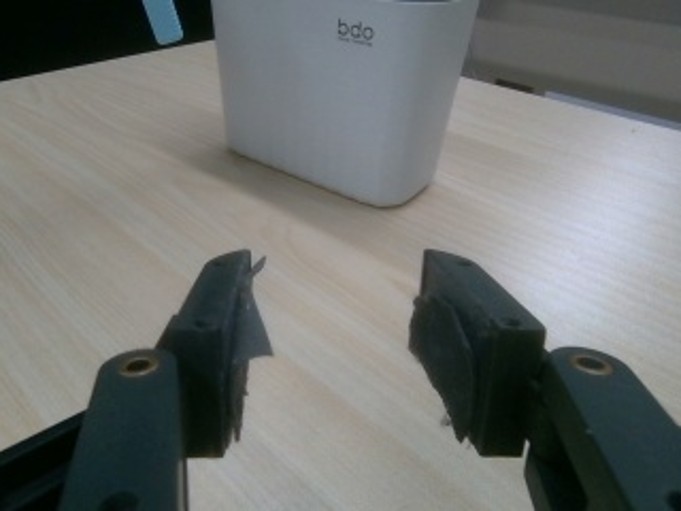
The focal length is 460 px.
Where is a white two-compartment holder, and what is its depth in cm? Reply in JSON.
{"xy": [341, 69], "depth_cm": 23.7}
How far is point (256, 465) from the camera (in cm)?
15.1
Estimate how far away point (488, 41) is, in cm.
159.5
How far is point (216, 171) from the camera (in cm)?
30.8
